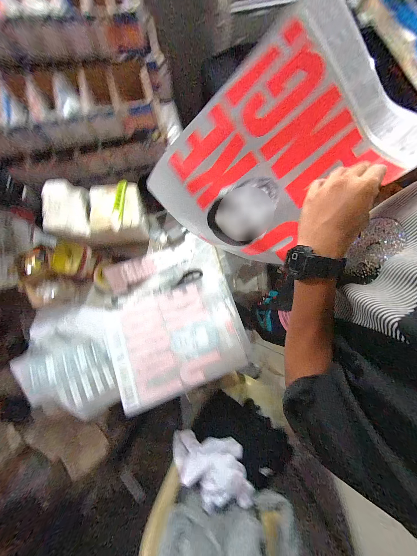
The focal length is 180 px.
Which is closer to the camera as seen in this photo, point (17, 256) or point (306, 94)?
point (306, 94)

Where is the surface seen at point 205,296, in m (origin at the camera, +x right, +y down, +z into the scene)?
(-0.008, 0.058, 0.577)

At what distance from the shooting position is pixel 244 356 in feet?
1.744

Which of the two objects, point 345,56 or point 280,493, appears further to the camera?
point 280,493

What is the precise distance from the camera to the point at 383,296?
0.634ft

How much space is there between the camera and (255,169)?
11.63 inches

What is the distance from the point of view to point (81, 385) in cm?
49.1

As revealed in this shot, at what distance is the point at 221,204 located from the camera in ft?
1.047

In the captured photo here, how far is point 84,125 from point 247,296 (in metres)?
1.156

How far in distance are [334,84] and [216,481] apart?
39.54 inches

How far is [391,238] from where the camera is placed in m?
0.230

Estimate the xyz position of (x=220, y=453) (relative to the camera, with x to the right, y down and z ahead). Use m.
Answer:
(0.044, 0.622, 0.638)

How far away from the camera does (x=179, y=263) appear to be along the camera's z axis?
60.4 centimetres

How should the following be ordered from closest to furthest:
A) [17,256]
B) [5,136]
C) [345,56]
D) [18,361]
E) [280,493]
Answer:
[345,56], [5,136], [18,361], [17,256], [280,493]

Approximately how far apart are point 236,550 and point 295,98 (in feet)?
3.585

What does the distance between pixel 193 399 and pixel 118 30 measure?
1.177 meters

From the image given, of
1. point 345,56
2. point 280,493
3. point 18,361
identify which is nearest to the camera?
point 345,56

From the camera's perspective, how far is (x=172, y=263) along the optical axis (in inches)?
23.78

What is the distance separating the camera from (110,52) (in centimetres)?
47.0

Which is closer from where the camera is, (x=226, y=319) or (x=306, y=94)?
(x=306, y=94)

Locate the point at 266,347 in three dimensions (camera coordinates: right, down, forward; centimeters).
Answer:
(39.4, 47.2, 123.2)

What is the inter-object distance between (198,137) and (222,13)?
0.763m

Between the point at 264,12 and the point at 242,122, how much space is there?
0.844 meters
